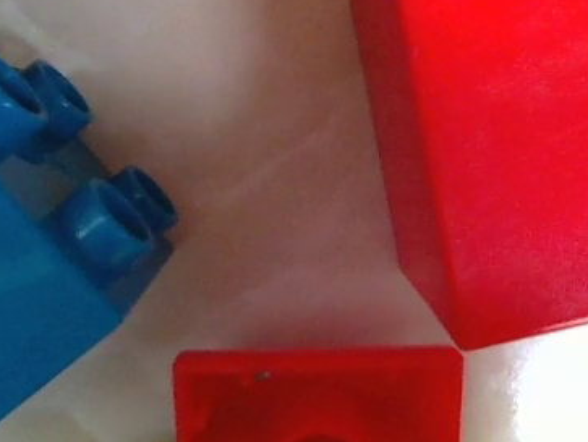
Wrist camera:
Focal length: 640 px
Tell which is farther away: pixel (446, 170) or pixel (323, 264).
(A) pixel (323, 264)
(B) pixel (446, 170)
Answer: (A) pixel (323, 264)
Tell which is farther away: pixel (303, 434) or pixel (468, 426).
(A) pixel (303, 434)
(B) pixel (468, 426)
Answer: (B) pixel (468, 426)
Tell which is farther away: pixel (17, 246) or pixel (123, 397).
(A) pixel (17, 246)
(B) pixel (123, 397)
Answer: (B) pixel (123, 397)
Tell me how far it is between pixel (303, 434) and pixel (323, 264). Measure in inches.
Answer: 1 inch
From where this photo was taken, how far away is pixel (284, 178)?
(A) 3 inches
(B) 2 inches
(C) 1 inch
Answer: (A) 3 inches
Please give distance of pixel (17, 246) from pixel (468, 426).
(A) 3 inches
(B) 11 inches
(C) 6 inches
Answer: (A) 3 inches
